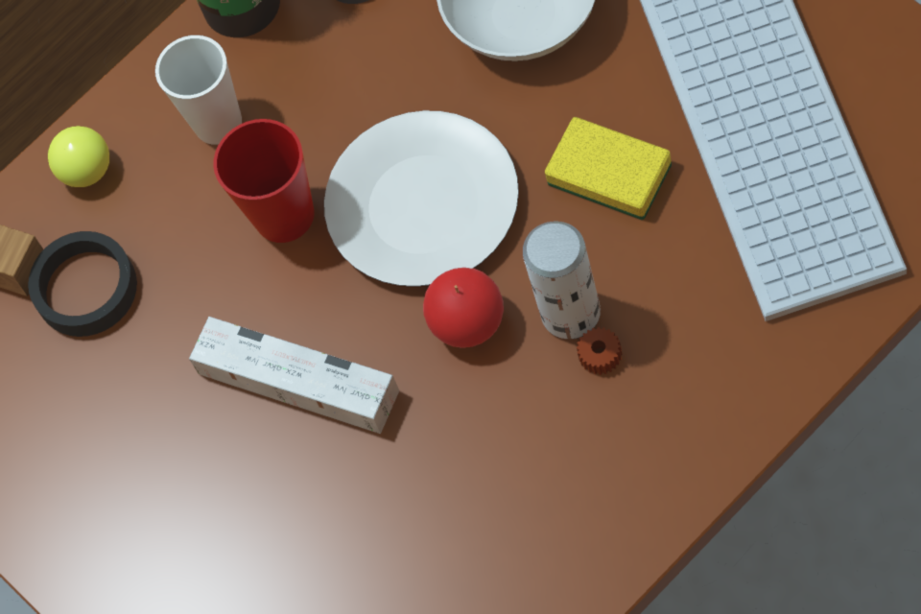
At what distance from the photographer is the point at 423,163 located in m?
2.38

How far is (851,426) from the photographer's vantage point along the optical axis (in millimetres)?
3094

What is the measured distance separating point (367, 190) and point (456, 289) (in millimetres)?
180

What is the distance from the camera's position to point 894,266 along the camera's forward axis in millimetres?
2259

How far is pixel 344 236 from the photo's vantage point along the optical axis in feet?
7.72

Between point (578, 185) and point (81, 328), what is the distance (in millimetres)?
469

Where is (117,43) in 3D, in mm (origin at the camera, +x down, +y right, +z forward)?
(-311, -406, 3069)

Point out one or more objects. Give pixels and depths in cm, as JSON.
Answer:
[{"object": "box", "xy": [295, 374], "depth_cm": 227.8}, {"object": "can", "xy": [561, 279], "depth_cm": 217.9}]

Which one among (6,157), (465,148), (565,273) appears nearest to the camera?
(565,273)

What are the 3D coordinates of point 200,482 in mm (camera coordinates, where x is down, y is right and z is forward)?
(154, -230, 2288)

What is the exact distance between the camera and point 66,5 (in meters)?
2.95

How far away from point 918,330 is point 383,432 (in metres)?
1.06

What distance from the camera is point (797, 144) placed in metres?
2.32

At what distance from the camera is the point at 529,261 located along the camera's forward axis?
7.157 ft

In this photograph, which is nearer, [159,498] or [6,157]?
[159,498]

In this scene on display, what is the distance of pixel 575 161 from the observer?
2337mm

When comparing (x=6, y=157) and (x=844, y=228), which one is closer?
(x=844, y=228)

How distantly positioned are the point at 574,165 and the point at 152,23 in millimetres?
919
